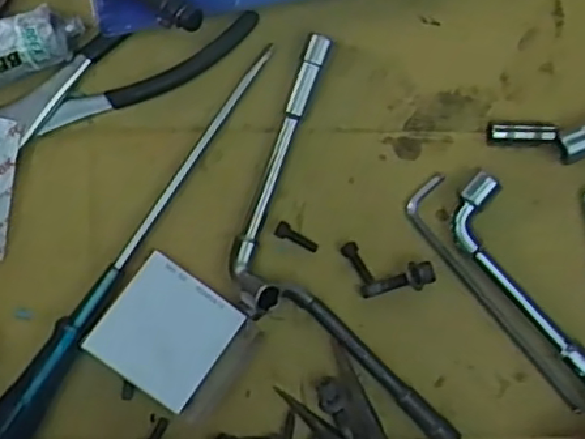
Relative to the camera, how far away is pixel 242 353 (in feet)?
1.44

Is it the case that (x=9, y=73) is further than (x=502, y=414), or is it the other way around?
(x=502, y=414)

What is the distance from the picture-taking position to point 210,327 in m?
0.43

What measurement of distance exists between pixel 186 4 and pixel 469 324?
0.24m

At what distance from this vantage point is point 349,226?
44.9 cm

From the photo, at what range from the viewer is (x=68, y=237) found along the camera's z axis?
1.459 feet

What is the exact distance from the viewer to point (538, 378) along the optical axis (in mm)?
455

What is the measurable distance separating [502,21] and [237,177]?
179mm

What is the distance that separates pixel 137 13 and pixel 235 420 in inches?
9.35

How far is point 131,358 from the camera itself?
42.3 centimetres

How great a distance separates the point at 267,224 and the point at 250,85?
80 millimetres

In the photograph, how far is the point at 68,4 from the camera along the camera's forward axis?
16.92 inches

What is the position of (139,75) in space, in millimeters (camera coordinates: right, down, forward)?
(-87, -81, 438)

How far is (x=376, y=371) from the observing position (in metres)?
0.44

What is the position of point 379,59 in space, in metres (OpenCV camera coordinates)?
(0.050, -0.092, 0.447)

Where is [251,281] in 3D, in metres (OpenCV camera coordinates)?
(-0.023, 0.034, 0.429)

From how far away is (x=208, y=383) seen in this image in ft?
1.43

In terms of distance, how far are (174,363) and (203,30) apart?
18.7 cm

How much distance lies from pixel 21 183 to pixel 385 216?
0.21 metres
